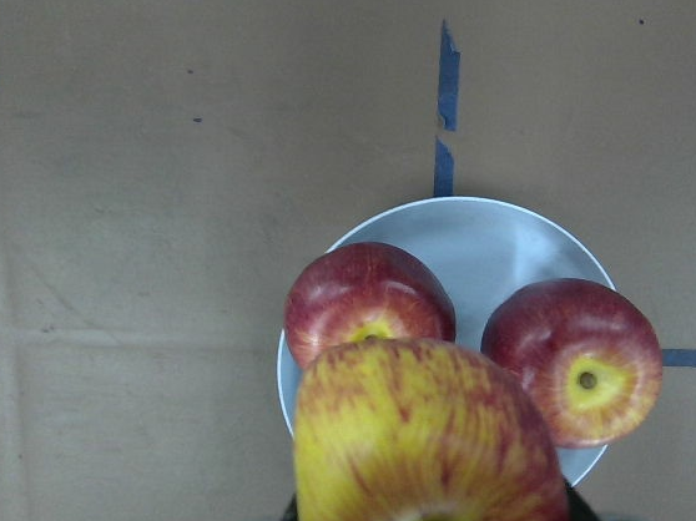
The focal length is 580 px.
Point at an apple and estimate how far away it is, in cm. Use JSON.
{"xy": [428, 466], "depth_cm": 9.9}
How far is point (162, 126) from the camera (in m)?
0.293
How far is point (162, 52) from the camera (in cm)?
28.6
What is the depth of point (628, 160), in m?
0.296
